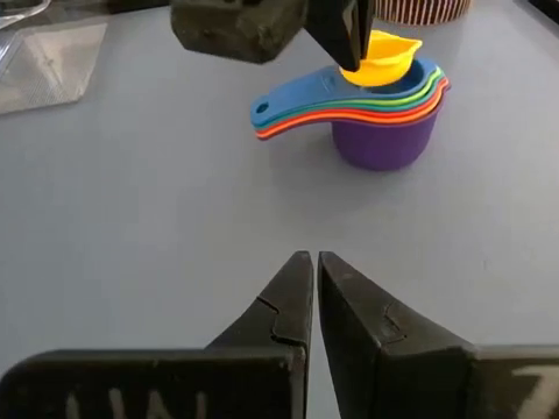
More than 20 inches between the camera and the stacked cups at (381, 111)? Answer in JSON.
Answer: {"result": false}
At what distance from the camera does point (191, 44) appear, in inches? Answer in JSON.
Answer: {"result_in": 6.2}
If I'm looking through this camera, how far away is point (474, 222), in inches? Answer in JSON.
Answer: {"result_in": 10.0}
